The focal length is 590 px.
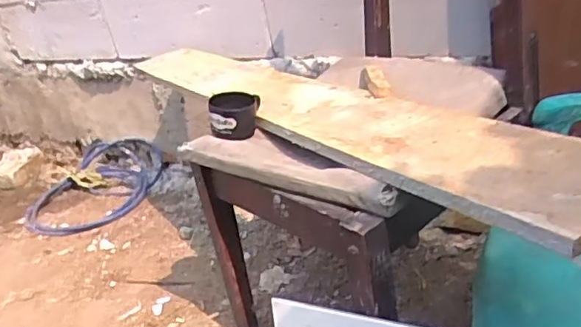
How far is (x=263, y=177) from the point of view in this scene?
2.739 feet

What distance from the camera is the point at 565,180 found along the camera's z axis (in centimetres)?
57.8

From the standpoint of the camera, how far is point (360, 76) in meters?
1.022

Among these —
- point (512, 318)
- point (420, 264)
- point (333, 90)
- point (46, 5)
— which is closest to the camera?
point (512, 318)

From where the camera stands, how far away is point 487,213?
571mm

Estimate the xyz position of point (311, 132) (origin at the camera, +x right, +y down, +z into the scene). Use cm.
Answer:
(3.1, -4.5, 85.3)

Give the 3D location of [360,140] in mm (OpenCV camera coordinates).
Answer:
(95, -31, 792)

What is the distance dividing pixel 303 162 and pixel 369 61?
0.304 meters

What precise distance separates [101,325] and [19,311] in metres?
0.228

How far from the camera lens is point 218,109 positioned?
90.9 centimetres

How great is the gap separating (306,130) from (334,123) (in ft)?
0.139

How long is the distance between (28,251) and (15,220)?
0.190 m

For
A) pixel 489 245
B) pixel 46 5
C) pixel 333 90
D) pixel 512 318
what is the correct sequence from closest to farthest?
pixel 512 318, pixel 489 245, pixel 333 90, pixel 46 5

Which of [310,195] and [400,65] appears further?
[400,65]

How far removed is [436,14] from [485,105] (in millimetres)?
397

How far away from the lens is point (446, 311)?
1.099 meters

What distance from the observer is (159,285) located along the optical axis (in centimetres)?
138.9

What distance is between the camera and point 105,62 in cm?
173.1

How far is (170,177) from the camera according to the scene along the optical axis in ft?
5.918

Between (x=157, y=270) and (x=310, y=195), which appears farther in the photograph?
(x=157, y=270)

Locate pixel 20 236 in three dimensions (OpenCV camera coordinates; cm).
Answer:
(-76.7, 20.8, 166.0)

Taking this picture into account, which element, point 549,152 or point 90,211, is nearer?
point 549,152

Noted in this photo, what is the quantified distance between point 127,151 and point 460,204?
1445 mm
